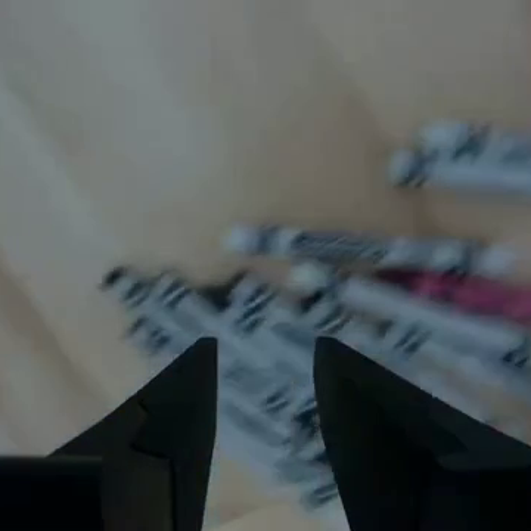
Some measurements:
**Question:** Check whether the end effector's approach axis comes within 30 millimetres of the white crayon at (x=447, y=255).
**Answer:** No.

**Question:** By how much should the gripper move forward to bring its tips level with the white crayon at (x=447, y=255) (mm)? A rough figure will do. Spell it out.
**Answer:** Forty-one millimetres.

